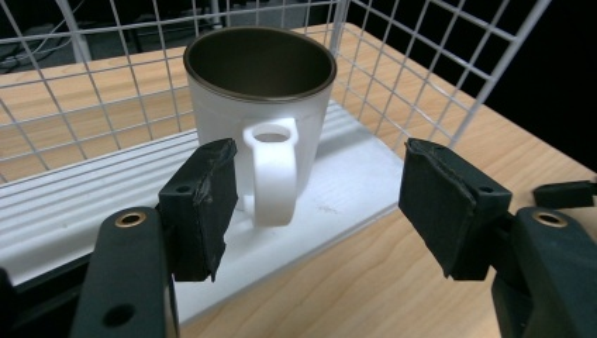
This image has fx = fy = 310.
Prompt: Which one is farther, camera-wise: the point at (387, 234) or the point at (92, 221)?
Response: the point at (387, 234)

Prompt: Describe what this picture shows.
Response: A mug stands on a board in front of a wire mesh rack on a wooden surface, with two gripper fingers reaching toward it.

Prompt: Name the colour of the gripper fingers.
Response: The gripper fingers are black.

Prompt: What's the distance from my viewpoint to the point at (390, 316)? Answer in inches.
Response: about 7.8 inches

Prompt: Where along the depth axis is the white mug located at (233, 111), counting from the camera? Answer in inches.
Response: about 6.1 inches

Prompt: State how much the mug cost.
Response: Can't tell from the photo.

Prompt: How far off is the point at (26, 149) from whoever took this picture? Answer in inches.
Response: about 10.1 inches

